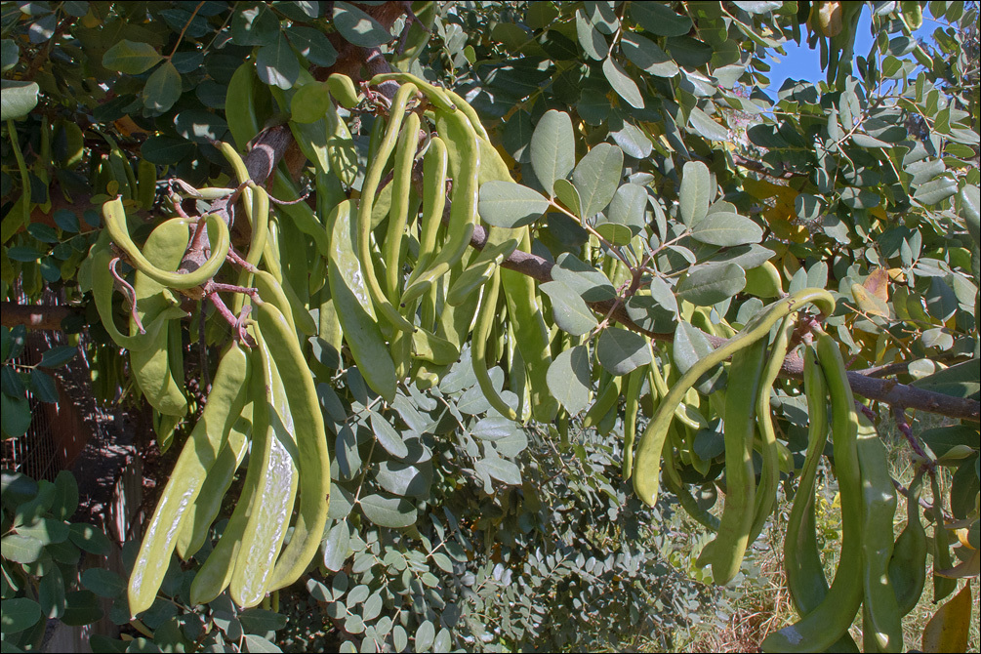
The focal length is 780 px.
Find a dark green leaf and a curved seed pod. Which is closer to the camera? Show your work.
Dark green leaf: pixel (552, 149), depth ≈ 51.7 cm
Curved seed pod: pixel (306, 448), depth ≈ 41.6 cm
Comparison: 41.6 < 51.7
Answer: curved seed pod
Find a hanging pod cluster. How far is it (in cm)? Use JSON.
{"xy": [233, 403], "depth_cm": 42.2}
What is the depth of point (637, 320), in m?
0.50
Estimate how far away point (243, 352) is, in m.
0.42
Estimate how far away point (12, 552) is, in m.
0.58
